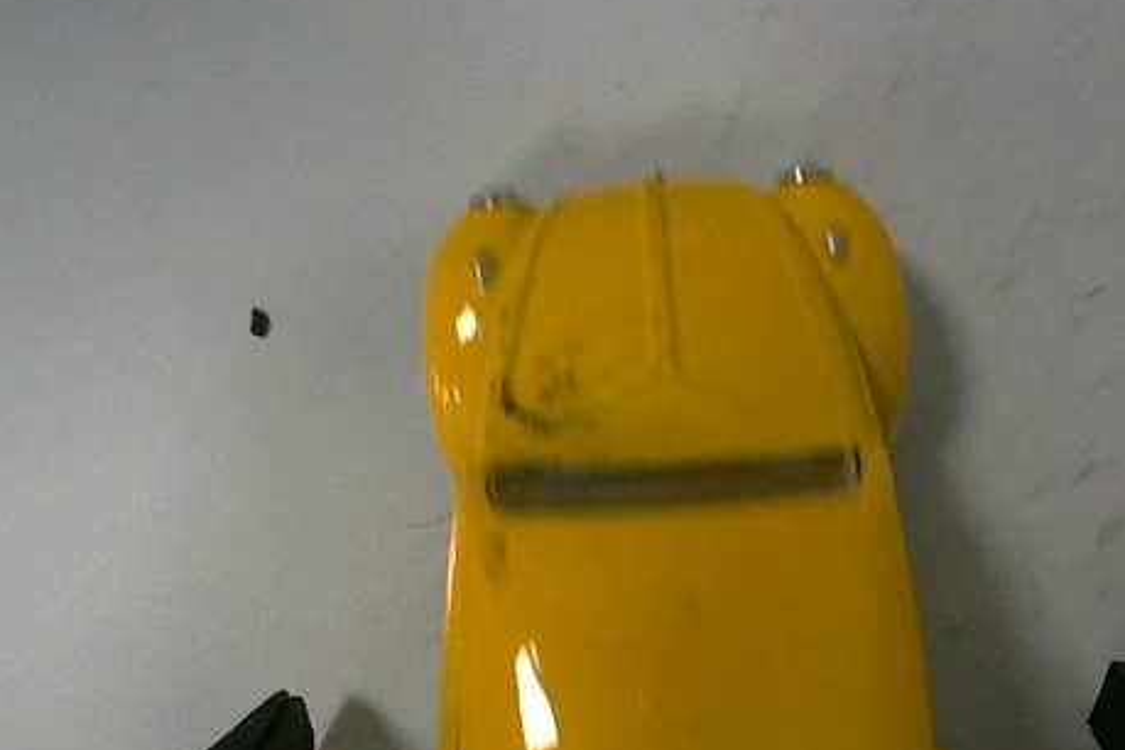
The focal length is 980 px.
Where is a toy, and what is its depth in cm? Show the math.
Pixel: (682, 596)
Opposite edges: (445, 628), (918, 613)
Size in the image = √((918 − 445)² + (628 − 613)²) = 473 px
Actual size ≈ 4.2 cm
Distance from the camera = focal length × actual size ÷ size in the image = 980 × 4.2 ÷ 473 = 8.7 cm
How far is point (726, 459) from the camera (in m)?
0.09
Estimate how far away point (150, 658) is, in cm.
10.6
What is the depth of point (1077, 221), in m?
0.11
